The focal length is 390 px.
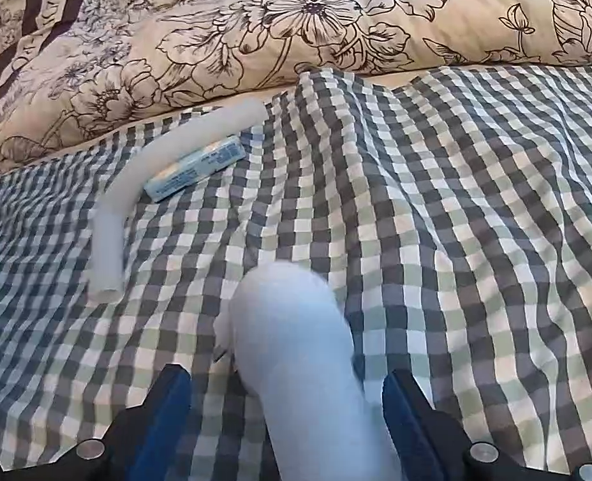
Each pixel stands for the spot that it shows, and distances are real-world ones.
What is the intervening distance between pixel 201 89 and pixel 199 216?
176mm

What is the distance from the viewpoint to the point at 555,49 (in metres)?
0.28

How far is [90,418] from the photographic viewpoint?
6.15 inches

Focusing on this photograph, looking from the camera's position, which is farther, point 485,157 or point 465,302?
point 485,157

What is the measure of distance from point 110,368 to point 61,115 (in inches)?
13.04

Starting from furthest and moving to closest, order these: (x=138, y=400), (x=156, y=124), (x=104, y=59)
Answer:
(x=104, y=59) → (x=156, y=124) → (x=138, y=400)

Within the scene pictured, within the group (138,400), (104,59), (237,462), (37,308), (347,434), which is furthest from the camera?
(104,59)

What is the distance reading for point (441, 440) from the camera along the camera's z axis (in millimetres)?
75

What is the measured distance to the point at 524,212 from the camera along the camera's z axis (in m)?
0.19

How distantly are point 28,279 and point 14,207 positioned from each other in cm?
13.1

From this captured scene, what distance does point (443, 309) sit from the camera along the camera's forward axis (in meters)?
0.16

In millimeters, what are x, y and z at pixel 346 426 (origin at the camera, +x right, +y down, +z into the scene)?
(16, 57, 112)

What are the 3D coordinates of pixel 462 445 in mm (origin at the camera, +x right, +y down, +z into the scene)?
(37, 44, 73)

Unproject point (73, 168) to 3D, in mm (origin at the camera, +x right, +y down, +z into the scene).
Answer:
(-215, -74, 335)

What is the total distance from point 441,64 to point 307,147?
0.577 feet

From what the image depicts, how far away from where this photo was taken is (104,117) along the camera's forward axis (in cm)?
37.2

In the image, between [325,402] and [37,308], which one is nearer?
[325,402]

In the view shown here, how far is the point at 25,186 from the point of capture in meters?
0.35

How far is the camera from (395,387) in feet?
0.33

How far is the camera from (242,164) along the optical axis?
273 millimetres

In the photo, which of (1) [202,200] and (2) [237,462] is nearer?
(2) [237,462]

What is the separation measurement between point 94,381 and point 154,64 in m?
0.30
